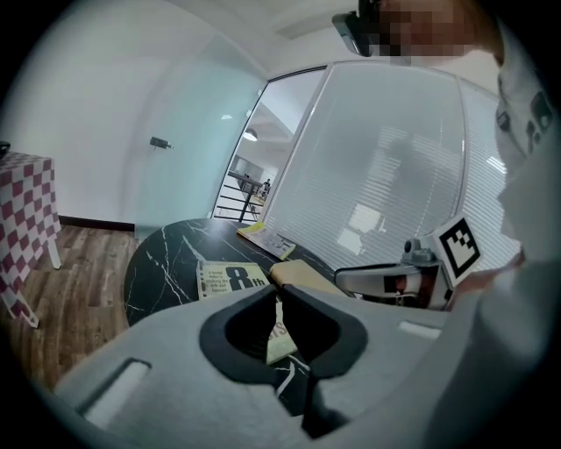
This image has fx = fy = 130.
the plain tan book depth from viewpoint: 424 millimeters.
